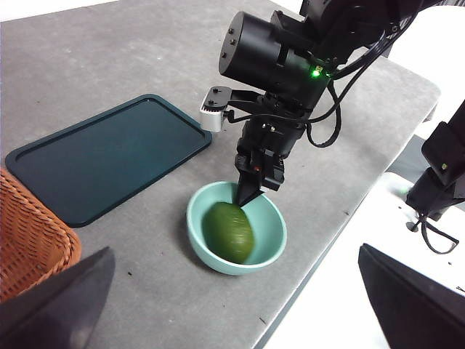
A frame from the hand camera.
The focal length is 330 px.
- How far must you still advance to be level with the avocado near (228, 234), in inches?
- 9.0 in.
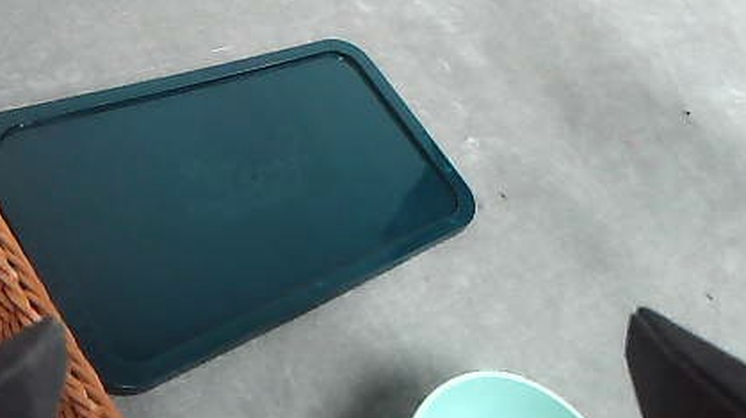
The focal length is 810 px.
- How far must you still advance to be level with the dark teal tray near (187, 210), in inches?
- 11.5 in.
